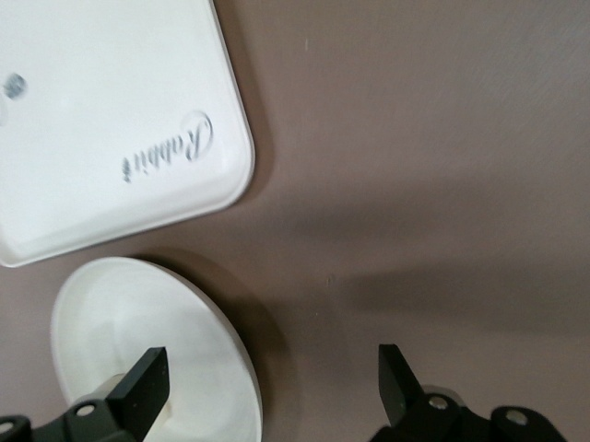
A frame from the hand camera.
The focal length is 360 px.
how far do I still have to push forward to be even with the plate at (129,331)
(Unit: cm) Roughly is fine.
13 cm
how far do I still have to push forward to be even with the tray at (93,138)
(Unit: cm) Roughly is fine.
12 cm
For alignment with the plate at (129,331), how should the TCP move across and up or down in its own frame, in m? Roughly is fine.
Left 0.13 m, down 0.05 m
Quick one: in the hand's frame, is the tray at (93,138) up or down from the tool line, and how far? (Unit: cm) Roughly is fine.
Up 11 cm
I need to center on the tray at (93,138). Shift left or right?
Left
